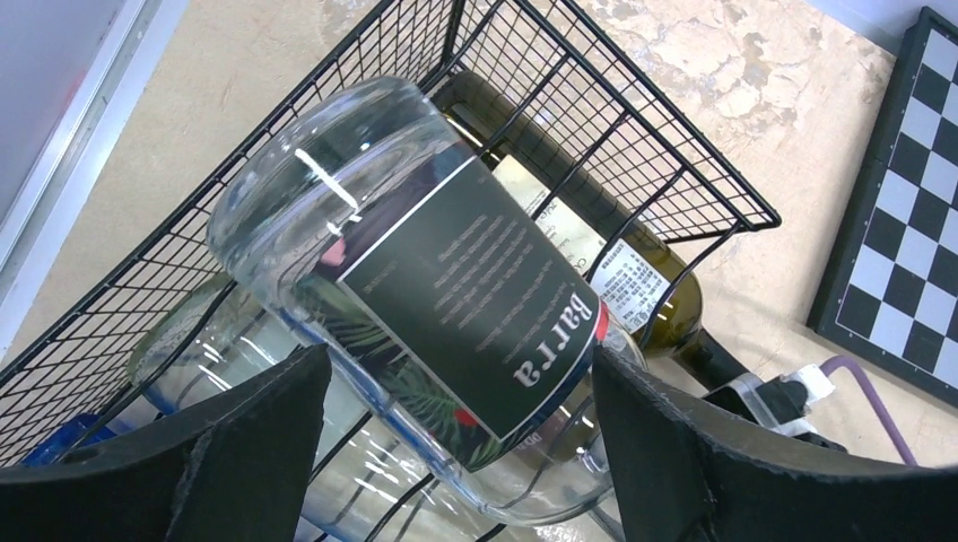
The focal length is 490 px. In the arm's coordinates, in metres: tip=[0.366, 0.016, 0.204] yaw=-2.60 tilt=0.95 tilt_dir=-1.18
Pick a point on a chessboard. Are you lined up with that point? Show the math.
Chessboard: pixel (886, 299)
Where the gripper would land if lowered straight down: (460, 354)
Error right in the image: about 0.385 m
Error up in the image: about 0.030 m
Image right, in the arm's axes = (cos(yaw), sin(yaw)) = (cos(-2.60), sin(-2.60)) = (-0.857, -0.516)
Image up, in the arm's axes = (-sin(yaw), cos(yaw)) = (0.516, -0.857)
Move = error right * image right + error up * image up = 0.385 * (-0.857, -0.516) + 0.030 * (0.516, -0.857) = (-0.314, -0.224) m
Goal = tip + move = (0.366, 0.016) + (-0.314, -0.224) = (0.052, -0.208) m
Length of the move = sqrt((-0.314)^2 + (-0.224)^2) = 0.386 m
Lined up (within 0.02 m)? 0.386 >= 0.02, so no
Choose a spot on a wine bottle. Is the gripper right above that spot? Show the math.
Wine bottle: pixel (530, 163)
Where the gripper would land if lowered straight down: (460, 354)
Error right in the image: about 0.057 m
Error up in the image: about 0.100 m
Image right, in the arm's axes = (cos(yaw), sin(yaw)) = (cos(-2.60), sin(-2.60)) = (-0.857, -0.516)
Image up, in the arm's axes = (-sin(yaw), cos(yaw)) = (0.516, -0.857)
Move = error right * image right + error up * image up = 0.057 * (-0.857, -0.516) + 0.100 * (0.516, -0.857) = (0.003, -0.115) m
Goal = tip + move = (0.366, 0.016) + (0.003, -0.115) = (0.369, -0.099) m
Length of the move = sqrt(0.003^2 + (-0.115)^2) = 0.115 m
Lined up (within 0.02 m)? 0.115 >= 0.02, so no
